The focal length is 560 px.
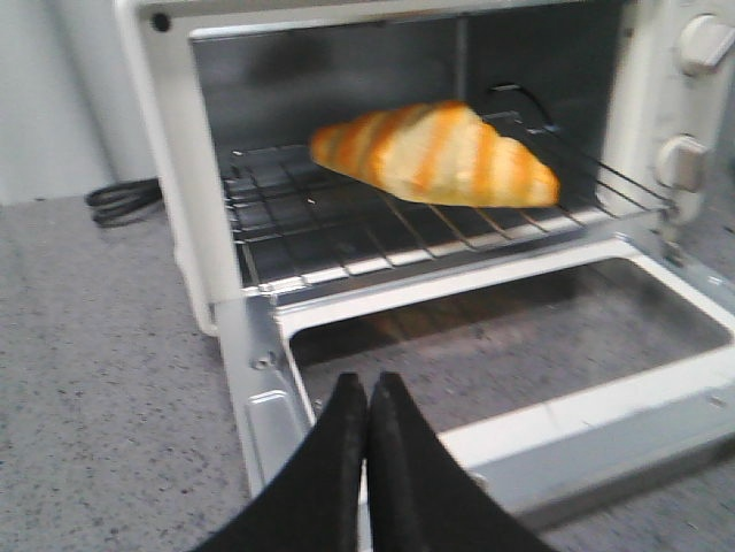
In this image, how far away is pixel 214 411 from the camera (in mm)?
295

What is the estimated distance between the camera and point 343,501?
0.069 metres

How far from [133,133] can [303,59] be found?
0.629 ft

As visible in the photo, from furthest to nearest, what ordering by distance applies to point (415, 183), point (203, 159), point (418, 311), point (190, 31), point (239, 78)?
point (239, 78) > point (418, 311) > point (415, 183) > point (203, 159) > point (190, 31)

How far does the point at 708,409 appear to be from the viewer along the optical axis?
24.7 cm

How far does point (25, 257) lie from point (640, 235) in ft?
1.469

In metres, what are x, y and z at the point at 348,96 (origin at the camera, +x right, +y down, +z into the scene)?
(-0.017, -0.133, 0.484)

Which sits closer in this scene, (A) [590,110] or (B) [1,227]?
(A) [590,110]

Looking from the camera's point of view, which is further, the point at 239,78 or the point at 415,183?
the point at 239,78

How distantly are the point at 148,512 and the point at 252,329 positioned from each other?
93mm

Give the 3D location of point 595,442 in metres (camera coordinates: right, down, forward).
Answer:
(0.094, 0.080, 0.236)

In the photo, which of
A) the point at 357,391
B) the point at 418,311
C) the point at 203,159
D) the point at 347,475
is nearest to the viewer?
the point at 347,475

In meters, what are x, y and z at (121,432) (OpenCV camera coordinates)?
(-0.124, 0.091, 0.285)

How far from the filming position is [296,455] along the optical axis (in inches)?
3.05

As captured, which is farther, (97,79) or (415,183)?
(97,79)

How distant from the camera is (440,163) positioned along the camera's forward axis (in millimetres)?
318

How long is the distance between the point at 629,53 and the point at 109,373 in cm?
36.3

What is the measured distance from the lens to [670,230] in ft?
1.112

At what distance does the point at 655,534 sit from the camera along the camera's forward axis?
0.231 metres

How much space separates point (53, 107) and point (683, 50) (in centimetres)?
49.0

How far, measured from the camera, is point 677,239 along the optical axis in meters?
0.340

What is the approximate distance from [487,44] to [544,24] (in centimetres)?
7.0

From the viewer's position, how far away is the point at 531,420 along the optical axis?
0.243 m
